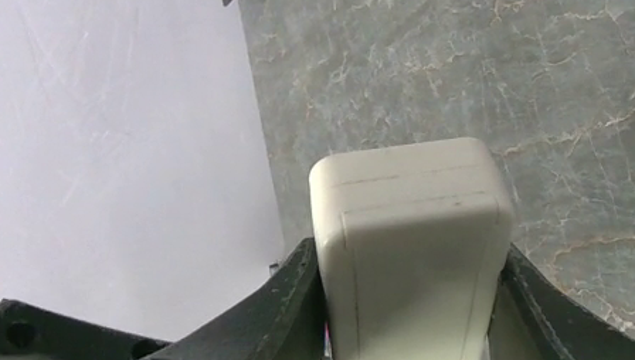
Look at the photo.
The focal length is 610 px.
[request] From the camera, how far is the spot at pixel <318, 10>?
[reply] 48.4 cm
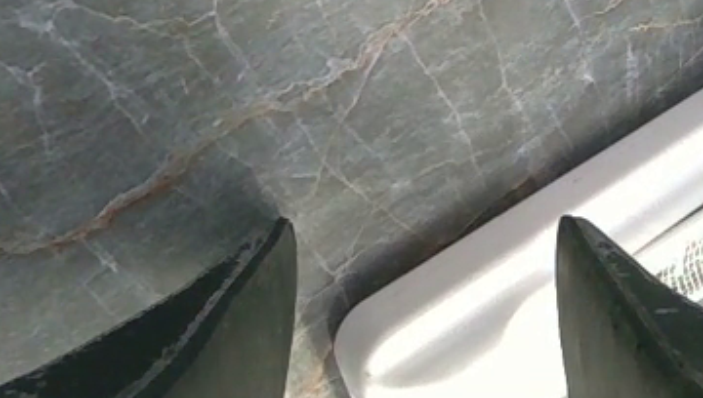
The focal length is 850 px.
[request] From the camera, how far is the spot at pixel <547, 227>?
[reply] 16.5 cm
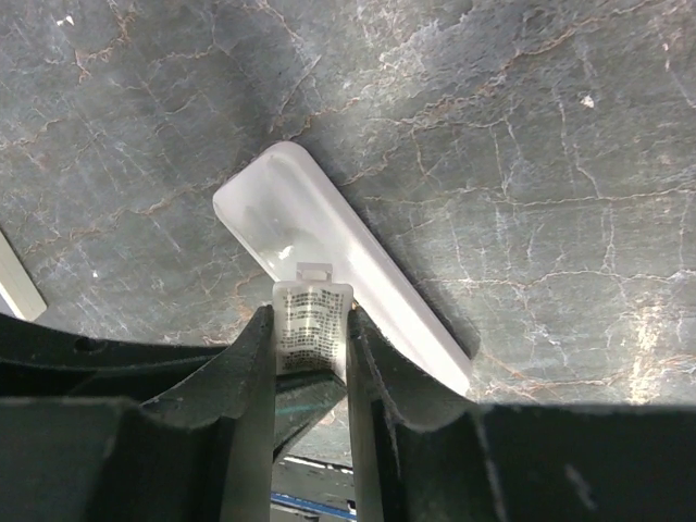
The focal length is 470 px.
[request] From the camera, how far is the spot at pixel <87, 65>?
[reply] 18.6 cm
